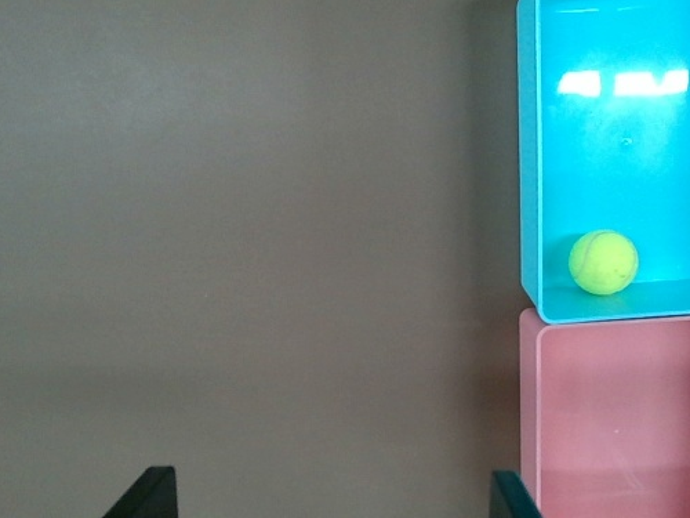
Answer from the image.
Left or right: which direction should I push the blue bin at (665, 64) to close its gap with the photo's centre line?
left
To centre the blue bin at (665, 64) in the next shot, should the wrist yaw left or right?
right
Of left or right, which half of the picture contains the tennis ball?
right
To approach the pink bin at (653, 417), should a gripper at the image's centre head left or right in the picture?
right
